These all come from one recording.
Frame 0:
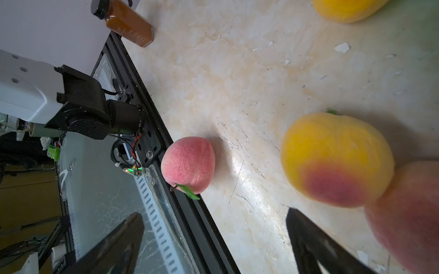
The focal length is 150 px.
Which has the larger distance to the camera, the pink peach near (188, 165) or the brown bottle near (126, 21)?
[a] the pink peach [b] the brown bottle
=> b
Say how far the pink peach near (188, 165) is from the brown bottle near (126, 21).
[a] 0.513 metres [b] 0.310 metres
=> b
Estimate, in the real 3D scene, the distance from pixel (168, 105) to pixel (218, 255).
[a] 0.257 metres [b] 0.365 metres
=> a
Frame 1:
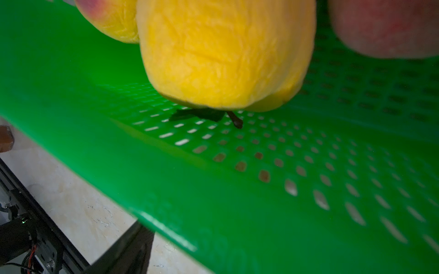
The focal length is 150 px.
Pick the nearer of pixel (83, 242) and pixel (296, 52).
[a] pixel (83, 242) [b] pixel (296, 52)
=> b
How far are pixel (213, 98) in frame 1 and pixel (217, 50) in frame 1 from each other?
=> 0.014 metres.
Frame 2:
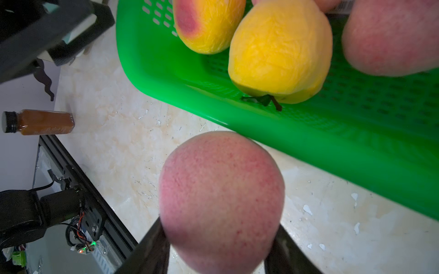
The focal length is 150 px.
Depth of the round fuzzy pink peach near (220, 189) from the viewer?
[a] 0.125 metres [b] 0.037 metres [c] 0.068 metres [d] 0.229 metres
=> c
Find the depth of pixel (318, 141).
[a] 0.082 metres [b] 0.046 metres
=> a
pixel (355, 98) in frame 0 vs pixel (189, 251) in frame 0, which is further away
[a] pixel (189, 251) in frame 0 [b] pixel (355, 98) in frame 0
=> a
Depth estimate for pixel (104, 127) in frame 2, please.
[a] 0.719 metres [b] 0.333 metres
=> b
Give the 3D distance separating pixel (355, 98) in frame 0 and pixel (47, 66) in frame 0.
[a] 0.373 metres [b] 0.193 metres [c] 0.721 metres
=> a
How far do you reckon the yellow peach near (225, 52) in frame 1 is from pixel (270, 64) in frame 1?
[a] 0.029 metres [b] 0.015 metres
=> b
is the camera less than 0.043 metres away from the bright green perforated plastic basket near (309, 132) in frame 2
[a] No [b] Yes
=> a
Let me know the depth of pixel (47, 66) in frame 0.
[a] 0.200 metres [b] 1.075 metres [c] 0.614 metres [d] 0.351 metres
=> a
